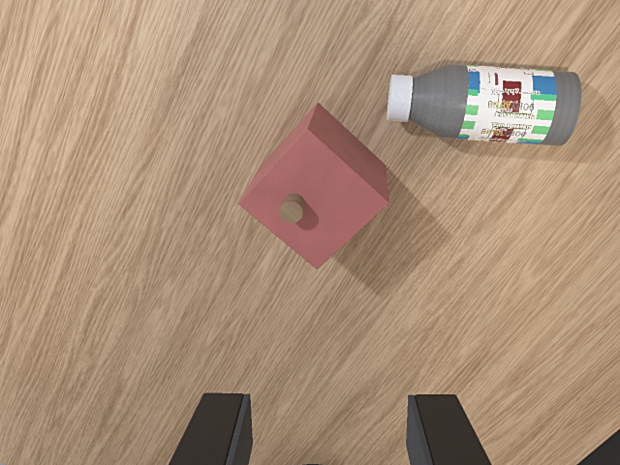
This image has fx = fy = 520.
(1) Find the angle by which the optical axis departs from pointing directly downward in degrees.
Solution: ~26 degrees
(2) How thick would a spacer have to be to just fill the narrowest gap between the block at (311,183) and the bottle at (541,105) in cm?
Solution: ~2.9 centimeters
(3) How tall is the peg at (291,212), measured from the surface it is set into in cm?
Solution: ~1.4 centimeters
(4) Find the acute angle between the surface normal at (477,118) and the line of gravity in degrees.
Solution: ~12 degrees
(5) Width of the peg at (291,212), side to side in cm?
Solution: ~1.5 centimeters
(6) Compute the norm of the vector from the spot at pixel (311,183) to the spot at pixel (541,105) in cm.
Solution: ~14.9 centimeters
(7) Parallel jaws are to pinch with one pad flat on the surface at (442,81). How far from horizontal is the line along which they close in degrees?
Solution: ~39 degrees
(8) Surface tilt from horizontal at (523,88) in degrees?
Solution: ~38 degrees
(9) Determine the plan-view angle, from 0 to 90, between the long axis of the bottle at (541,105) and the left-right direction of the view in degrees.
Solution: ~3 degrees
